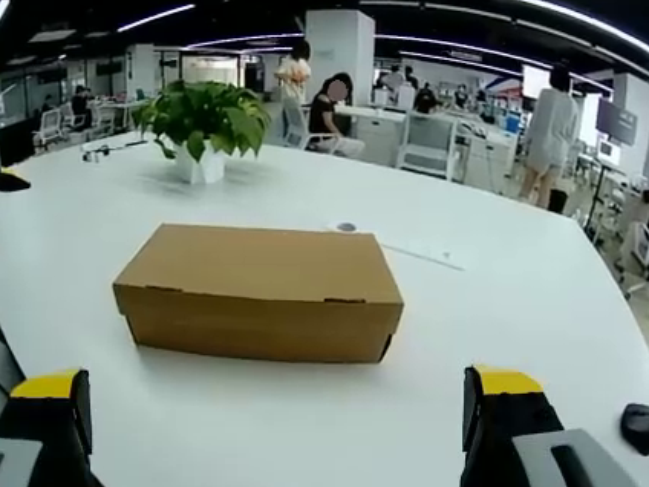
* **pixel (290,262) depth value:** 351 mm
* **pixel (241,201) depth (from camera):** 747 mm
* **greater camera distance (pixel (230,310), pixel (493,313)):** Pixel (493,313)
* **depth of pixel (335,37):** 4869 mm
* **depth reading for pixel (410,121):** 2437 mm
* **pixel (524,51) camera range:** 4439 mm
